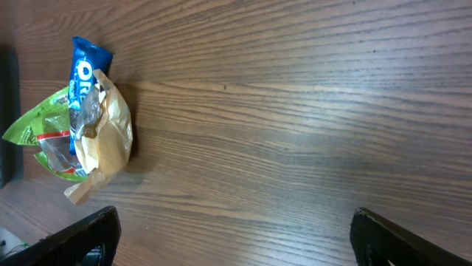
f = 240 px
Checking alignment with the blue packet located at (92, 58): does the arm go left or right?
left
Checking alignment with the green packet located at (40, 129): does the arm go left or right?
left
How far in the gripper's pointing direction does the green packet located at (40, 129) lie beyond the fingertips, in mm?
291
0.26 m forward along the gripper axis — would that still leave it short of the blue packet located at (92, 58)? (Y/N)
Y.
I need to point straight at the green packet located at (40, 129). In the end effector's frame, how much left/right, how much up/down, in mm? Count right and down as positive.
-329, 92
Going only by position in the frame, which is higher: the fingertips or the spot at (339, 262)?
The fingertips.
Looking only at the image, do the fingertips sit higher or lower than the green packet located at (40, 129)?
Lower.
